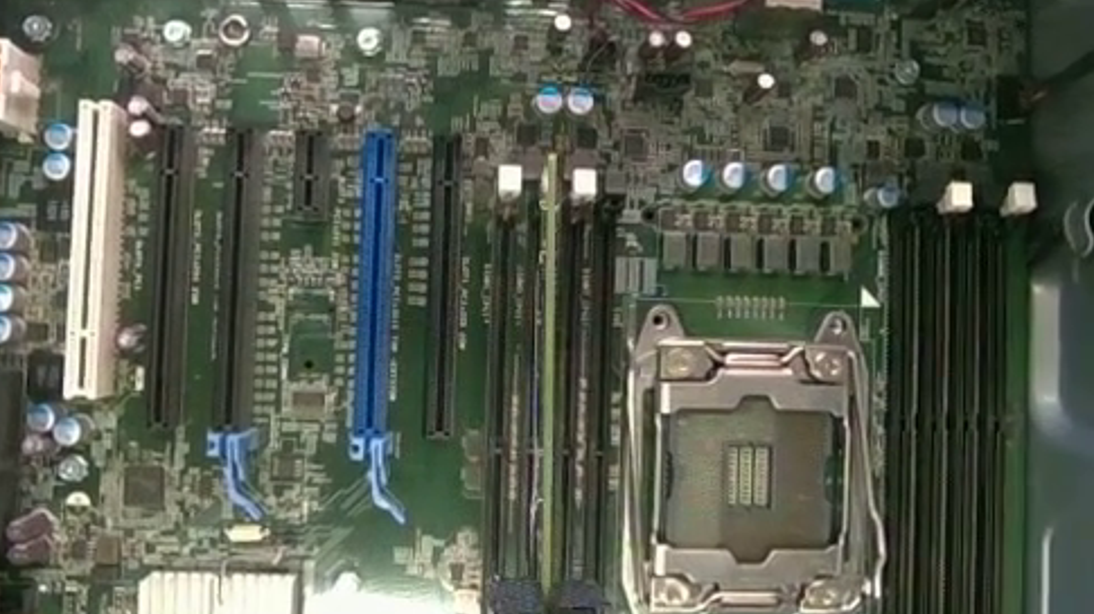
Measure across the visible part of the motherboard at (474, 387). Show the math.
Physical size ≈ 30.4 cm
Edges: (31, 393), (1019, 380)
Size in the image = √((1019 - 31)² + (393 - 380)²) = 988 px
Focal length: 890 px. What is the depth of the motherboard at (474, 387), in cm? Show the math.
Depth = focal length × physical size / size in the image = 890 × 30.4 / 988 = 27.4 cm
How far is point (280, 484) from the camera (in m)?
0.267
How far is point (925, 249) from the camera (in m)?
0.278
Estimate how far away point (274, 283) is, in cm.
27.0
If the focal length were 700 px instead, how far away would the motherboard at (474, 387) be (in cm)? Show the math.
Depth = focal length × physical size / size in the image = 700 × 30.4 / 988 = 21.5 cm
